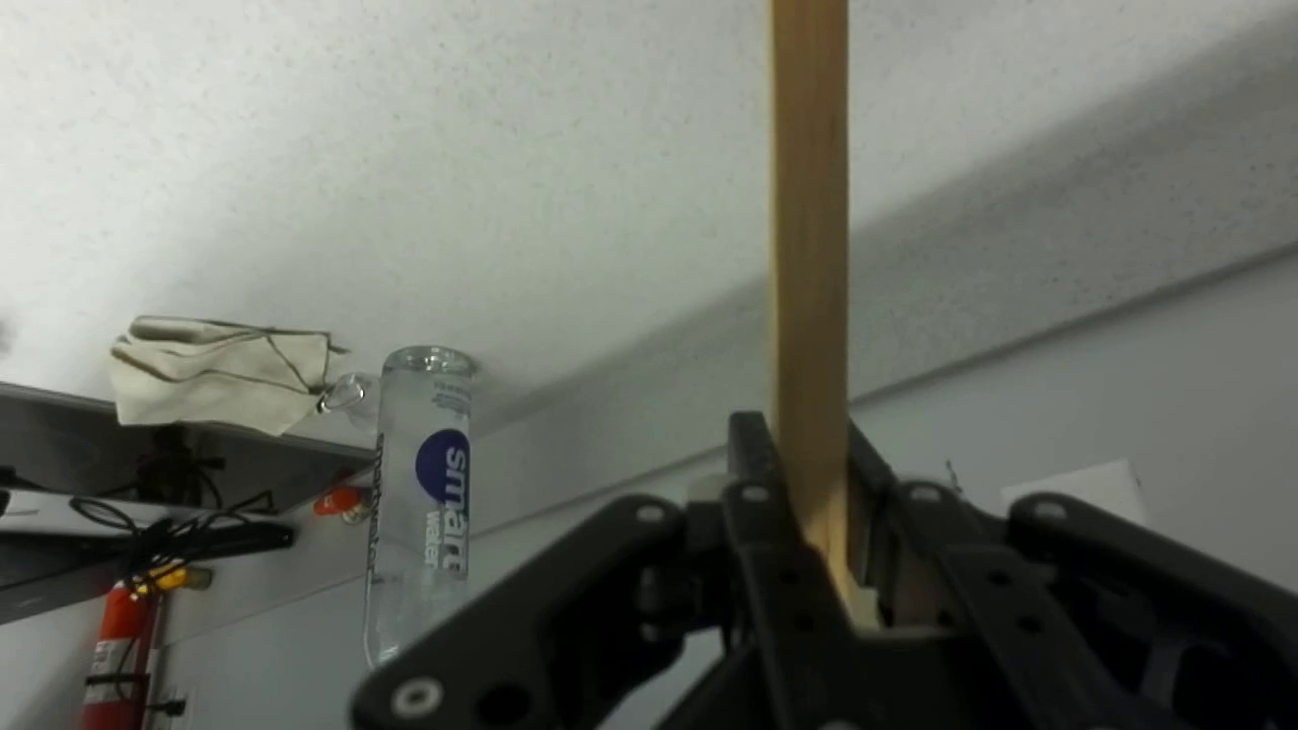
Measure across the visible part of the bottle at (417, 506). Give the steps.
Actual size ≈ 7.0 cm
Edges: (373, 505), (469, 508)
Size in pixels = √((469 − 373)² + (508 − 505)²) = 96 px
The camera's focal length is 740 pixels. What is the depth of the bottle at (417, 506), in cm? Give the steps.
Distance from the camera = focal length × actual size ÷ size in pixels = 740 × 7.0 ÷ 96 = 54.0 cm
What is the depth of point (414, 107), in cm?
37.9
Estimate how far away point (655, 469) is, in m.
0.62
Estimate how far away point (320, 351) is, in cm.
59.6
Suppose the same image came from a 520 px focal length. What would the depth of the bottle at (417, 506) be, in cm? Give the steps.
Distance from the camera = focal length × actual size ÷ size in pixels = 520 × 7.0 ÷ 96 = 37.9 cm
